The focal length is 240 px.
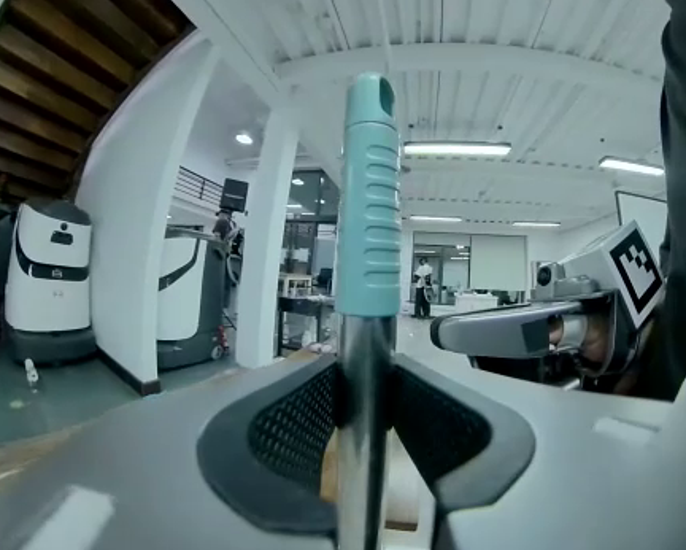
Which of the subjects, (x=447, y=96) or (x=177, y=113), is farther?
(x=447, y=96)

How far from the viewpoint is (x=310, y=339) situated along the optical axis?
2.492 m

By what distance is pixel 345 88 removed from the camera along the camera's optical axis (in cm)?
184.6

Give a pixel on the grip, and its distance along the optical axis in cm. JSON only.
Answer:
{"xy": [369, 199], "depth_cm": 8.5}

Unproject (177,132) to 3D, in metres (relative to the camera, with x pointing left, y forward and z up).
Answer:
(1.021, 1.131, 0.814)

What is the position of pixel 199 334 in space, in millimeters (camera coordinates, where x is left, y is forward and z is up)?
(1127, 1756, -492)

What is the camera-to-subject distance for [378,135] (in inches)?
3.38

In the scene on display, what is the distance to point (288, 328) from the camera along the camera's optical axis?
258.3cm

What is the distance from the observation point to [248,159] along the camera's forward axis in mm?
7522

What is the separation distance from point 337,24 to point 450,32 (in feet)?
2.696

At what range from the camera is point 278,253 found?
2041mm

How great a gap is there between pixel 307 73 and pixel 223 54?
67.4cm

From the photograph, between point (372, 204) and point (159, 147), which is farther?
point (159, 147)

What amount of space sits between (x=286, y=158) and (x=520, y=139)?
2710 millimetres

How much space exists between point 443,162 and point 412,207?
1.691 m

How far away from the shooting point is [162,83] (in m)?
1.262

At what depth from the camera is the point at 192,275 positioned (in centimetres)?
168.9

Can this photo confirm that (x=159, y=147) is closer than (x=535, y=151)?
Yes
